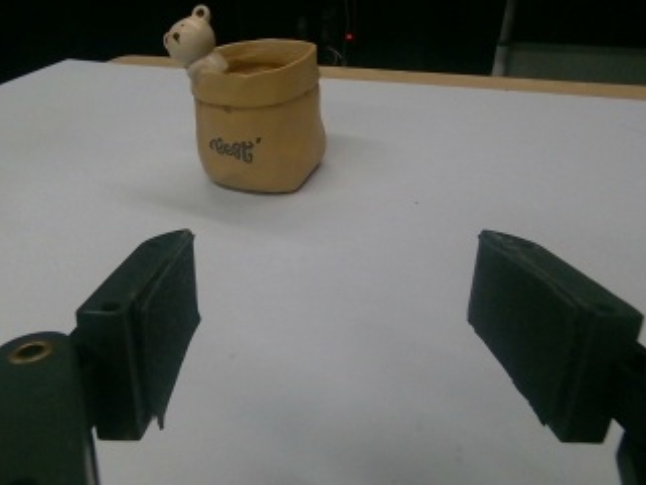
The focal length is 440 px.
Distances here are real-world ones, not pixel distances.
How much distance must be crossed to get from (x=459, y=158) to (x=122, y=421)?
0.896 feet

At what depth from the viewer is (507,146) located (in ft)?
1.00

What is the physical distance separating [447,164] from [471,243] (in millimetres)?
83

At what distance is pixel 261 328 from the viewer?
192 mm

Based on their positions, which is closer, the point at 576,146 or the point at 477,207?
the point at 477,207

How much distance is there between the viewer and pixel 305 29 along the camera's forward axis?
1.72 metres

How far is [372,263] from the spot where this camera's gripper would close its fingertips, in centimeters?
11.0

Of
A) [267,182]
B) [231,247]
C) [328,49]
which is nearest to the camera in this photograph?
[231,247]

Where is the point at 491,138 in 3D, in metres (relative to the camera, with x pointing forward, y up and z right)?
(0.316, 0.073, 0.118)

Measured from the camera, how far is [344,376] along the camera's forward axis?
0.559 ft

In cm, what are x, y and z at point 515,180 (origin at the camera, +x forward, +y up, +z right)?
(27.0, 3.7, 11.5)

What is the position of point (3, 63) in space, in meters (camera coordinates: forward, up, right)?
(0.884, 0.380, -0.680)

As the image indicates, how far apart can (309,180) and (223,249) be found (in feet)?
0.27

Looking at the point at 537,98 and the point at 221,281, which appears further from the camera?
the point at 537,98

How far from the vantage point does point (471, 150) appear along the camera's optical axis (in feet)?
1.00

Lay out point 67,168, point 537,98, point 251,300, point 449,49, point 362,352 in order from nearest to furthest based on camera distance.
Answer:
point 362,352, point 251,300, point 67,168, point 537,98, point 449,49

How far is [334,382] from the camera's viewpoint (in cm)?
16.8

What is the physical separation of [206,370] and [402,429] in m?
0.08

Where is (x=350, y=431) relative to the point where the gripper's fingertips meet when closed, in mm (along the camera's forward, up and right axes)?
(40, -59, 8)

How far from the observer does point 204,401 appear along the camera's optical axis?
0.543 ft

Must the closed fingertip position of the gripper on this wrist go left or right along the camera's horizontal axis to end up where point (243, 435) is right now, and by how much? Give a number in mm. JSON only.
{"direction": "left", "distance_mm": 30}

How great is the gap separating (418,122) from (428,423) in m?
0.25

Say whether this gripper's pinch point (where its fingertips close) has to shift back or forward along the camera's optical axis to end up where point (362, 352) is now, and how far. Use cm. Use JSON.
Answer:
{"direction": "forward", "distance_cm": 6.6}

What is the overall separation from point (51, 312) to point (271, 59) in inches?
7.90

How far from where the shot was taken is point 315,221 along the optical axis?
0.25 m

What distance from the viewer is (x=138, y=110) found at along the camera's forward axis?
43.0 cm

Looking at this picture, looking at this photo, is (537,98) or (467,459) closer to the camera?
(467,459)
